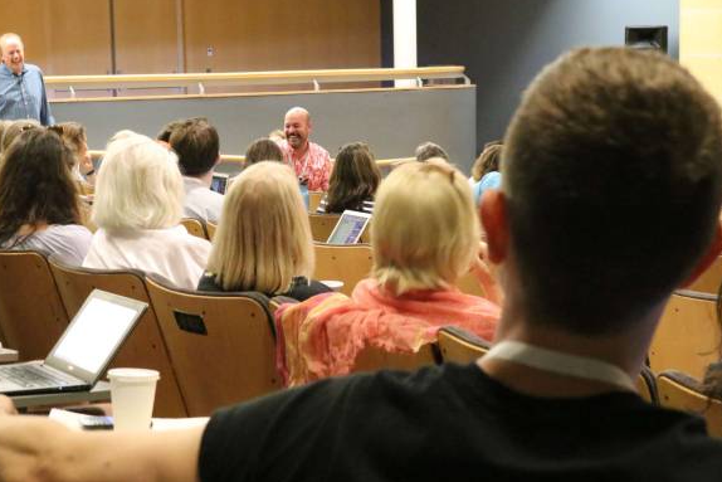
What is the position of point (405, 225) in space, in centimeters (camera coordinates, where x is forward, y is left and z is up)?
(316, -11, 4)

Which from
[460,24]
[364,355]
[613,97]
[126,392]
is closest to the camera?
[613,97]

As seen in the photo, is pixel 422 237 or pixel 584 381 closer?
pixel 584 381

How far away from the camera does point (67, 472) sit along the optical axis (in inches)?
43.9

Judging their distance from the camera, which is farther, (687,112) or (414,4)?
(414,4)

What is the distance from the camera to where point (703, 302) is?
3.54m

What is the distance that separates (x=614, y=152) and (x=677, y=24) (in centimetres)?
1460

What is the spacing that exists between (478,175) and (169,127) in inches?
72.0

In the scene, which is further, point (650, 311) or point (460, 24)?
point (460, 24)

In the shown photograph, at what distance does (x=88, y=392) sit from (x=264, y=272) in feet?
3.21

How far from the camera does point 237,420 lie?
1.10 meters

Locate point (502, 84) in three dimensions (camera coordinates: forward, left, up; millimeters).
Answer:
(16596, -1824, 2010)

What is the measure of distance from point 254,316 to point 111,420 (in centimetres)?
93

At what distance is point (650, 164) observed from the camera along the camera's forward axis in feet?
3.33

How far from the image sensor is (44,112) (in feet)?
33.9

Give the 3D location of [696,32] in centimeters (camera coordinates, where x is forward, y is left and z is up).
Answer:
(1416, -368, 229)

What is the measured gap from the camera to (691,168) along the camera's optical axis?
40.6 inches

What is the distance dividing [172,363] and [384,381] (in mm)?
2857

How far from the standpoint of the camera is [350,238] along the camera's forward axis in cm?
558

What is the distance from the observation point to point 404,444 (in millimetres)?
1056

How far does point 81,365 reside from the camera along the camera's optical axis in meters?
2.92

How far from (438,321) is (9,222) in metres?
2.09

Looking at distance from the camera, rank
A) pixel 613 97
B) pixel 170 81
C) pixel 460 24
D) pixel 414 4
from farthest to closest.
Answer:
pixel 460 24 > pixel 414 4 > pixel 170 81 > pixel 613 97
